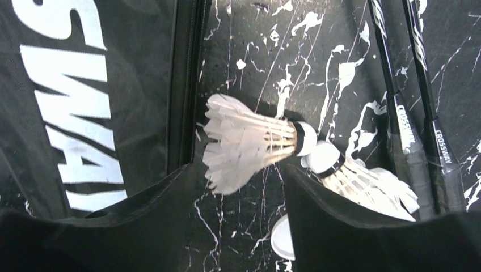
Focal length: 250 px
Side of the bag at 101,59 the gripper is on (as seen in the image): right
Left/right direction to push the shuttlecock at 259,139 to the bag at 101,59: left.
Along the image's vertical axis, the bag at 101,59 is displaced from the shuttlecock in this direction: up.
